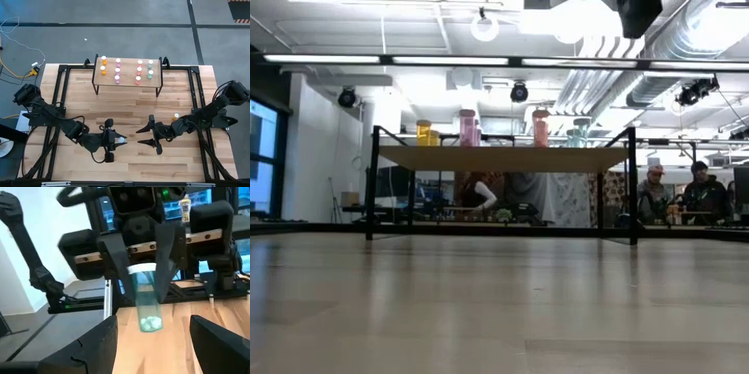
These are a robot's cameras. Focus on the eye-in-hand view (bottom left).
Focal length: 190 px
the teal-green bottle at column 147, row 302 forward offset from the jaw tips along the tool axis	41 millimeters
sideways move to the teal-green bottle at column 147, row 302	left 4 millimeters
